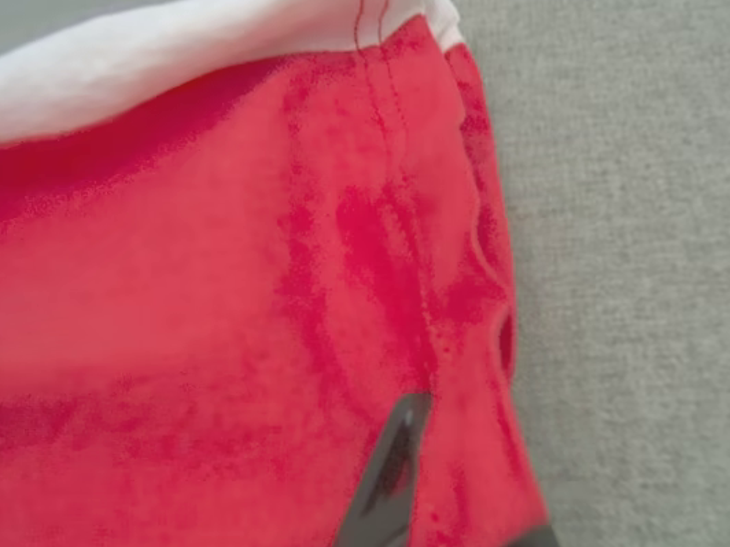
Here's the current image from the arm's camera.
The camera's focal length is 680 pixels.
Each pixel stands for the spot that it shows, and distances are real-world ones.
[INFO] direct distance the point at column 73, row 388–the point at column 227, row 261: 34 mm.
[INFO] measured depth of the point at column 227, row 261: 128 mm.
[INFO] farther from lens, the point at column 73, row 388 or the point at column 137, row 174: The point at column 137, row 174.
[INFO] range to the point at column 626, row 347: 104 mm.
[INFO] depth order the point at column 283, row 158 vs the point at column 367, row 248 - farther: The point at column 283, row 158.
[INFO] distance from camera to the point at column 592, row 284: 114 mm.
